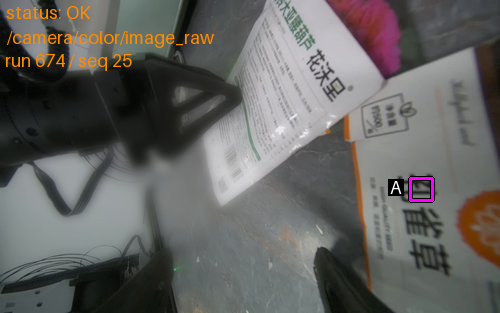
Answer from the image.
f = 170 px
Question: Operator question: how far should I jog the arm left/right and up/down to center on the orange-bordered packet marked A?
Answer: Right 69 millimeters; up 46 millimeters

